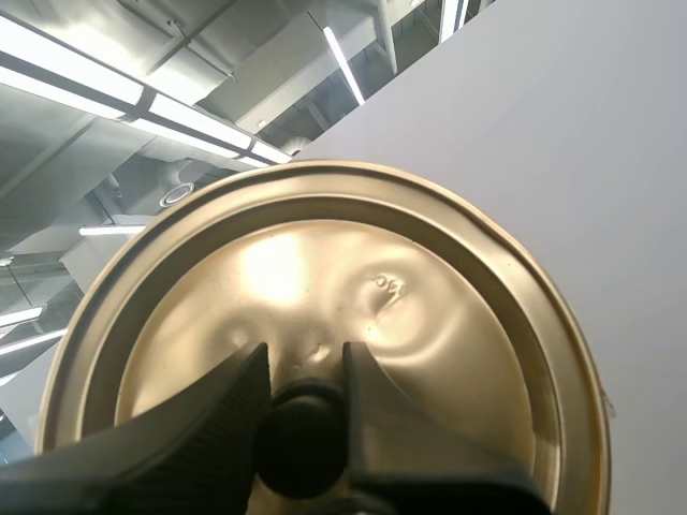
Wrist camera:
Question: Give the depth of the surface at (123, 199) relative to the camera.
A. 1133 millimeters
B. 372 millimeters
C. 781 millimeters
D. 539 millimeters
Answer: A

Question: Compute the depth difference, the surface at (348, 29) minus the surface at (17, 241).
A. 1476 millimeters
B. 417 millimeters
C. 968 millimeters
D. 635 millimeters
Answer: B

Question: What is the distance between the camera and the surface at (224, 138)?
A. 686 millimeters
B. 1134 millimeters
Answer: B

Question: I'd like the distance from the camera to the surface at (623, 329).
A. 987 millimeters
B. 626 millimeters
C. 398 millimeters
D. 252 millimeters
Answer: D

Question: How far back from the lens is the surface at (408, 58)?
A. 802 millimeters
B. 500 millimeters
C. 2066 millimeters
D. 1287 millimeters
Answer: C

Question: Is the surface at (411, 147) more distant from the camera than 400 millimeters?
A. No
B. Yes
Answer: A

